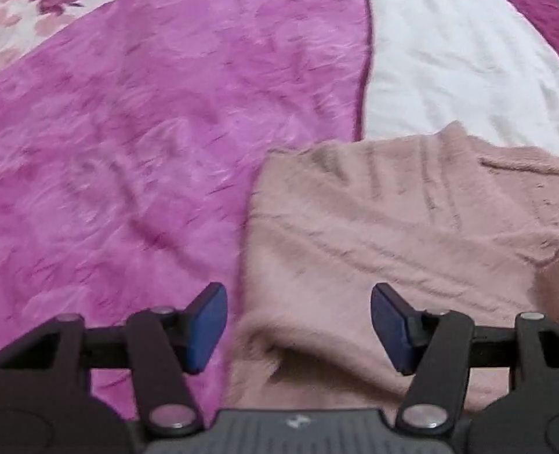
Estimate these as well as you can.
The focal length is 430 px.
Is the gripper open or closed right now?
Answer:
The gripper is open, with its two fingers spread apart.
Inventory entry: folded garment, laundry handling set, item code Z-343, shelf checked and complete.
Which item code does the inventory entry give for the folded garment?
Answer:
The item code given is Z-343.
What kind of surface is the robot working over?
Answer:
A bed or similar surface covered with patterned fabric
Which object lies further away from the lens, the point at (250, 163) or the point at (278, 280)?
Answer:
the point at (250, 163)
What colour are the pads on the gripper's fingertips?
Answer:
Dark blue
